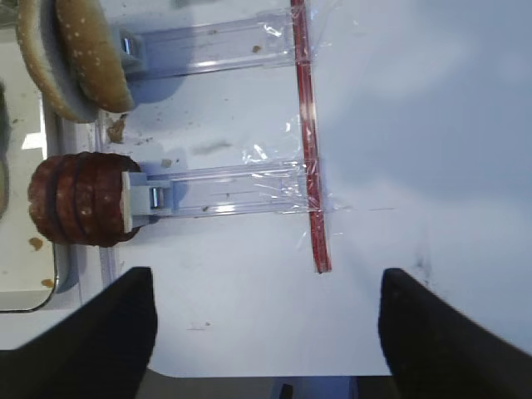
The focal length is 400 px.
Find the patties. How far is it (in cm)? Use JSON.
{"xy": [78, 199], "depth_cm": 25.9}
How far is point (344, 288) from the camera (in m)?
0.295
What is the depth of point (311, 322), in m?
0.299
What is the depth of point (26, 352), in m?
0.075
